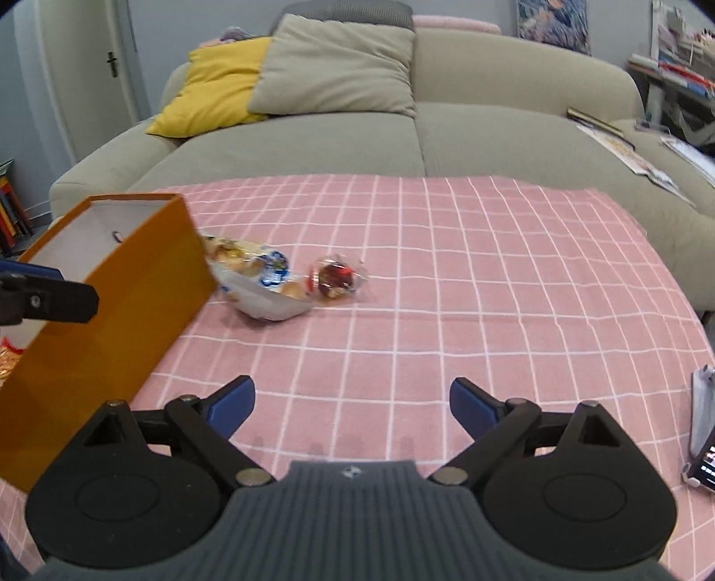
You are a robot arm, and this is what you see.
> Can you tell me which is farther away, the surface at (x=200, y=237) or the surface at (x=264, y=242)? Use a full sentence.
In this photo, of the surface at (x=200, y=237) and the surface at (x=264, y=242), the more distant one is the surface at (x=264, y=242).
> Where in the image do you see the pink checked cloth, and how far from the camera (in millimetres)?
(x=492, y=277), 325 millimeters
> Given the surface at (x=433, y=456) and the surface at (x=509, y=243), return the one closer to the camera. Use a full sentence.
Weighing the surface at (x=433, y=456) against the surface at (x=509, y=243) for camera distance, the nearer is the surface at (x=433, y=456).
